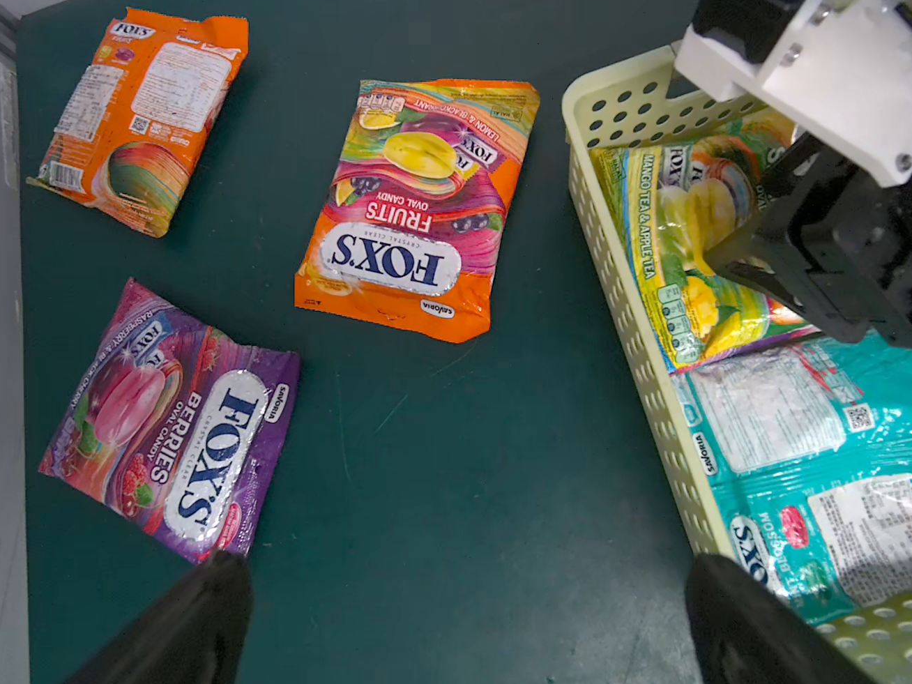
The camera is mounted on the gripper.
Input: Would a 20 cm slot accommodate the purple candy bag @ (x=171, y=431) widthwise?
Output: Yes.
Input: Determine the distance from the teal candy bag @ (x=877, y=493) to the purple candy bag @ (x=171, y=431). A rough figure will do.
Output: 41 cm.
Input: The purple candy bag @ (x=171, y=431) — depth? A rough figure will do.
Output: 29 cm.
